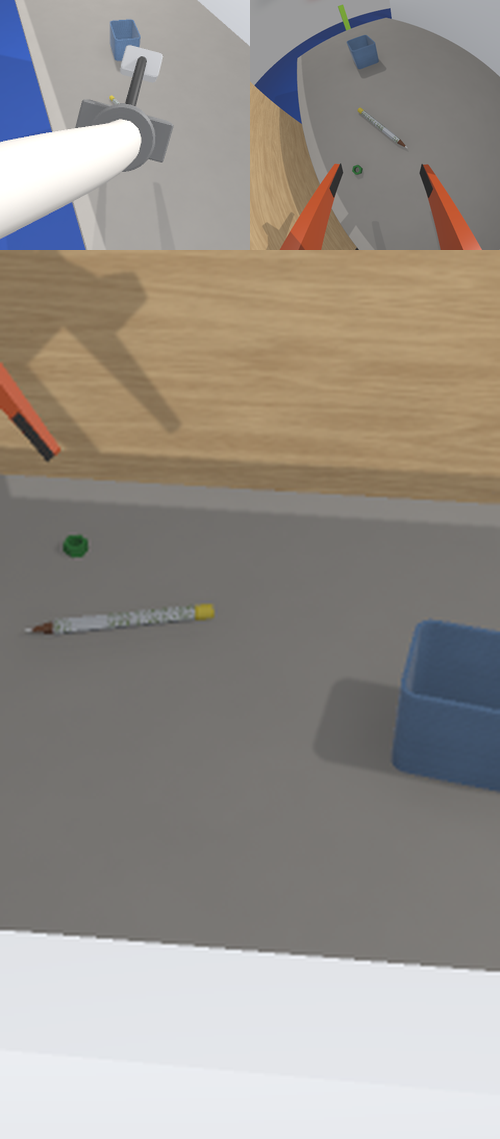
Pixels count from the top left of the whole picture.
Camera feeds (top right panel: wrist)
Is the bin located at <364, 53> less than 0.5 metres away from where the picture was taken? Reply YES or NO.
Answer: YES.
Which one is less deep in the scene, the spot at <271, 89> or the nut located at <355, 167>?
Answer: The nut located at <355, 167>.
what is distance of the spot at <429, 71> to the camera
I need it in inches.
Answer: Around 11.0 inches.
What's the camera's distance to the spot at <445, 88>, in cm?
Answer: Around 24.6 centimetres.
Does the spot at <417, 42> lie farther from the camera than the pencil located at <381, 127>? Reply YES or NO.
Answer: YES.
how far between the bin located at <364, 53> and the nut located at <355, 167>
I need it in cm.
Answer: Around 28.6 centimetres.
